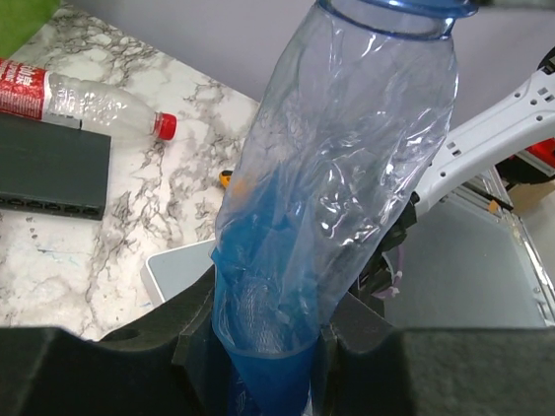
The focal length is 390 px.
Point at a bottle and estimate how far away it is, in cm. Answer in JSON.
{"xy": [6, 86], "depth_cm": 36.7}
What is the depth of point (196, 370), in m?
0.075
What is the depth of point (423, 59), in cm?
7.0
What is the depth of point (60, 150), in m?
0.388
